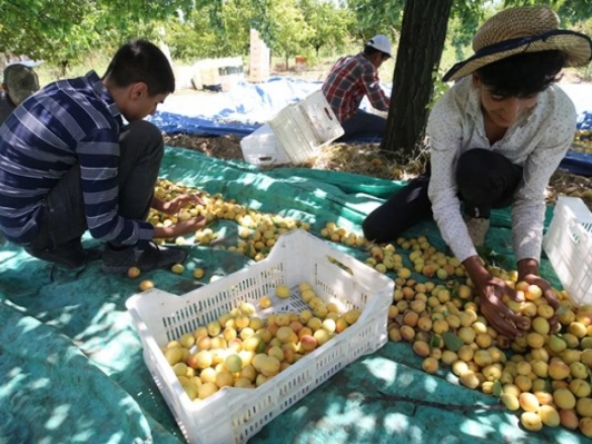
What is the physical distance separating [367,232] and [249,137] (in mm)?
2160

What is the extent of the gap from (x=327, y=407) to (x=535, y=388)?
2.60ft

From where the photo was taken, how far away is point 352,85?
4.60 m

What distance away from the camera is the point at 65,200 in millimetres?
2092

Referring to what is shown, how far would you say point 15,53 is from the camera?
369 inches

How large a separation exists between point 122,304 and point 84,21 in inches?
270

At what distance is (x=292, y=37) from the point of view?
56.9 feet

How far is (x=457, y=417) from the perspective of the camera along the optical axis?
147 cm

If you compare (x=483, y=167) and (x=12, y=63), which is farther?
(x=12, y=63)

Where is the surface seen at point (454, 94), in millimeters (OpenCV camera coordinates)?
(798, -645, 2074)

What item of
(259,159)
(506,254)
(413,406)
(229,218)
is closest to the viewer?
(413,406)

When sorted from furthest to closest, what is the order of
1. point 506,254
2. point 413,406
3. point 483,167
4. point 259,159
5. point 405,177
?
point 259,159, point 405,177, point 506,254, point 483,167, point 413,406

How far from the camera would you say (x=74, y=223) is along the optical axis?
7.14ft

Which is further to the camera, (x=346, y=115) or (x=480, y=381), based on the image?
(x=346, y=115)

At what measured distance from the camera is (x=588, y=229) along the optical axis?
229 centimetres

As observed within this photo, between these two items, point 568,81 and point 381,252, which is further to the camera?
point 568,81

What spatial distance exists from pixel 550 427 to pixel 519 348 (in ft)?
1.13

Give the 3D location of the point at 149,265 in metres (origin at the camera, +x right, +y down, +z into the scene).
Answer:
(-0.84, 0.25, 2.34)

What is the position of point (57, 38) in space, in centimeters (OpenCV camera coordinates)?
(-343, -263, 581)

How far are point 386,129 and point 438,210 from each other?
79.3 inches

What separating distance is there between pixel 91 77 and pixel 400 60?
2.65 meters

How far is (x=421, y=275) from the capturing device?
2325 millimetres

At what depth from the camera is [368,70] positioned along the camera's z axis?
4475 millimetres
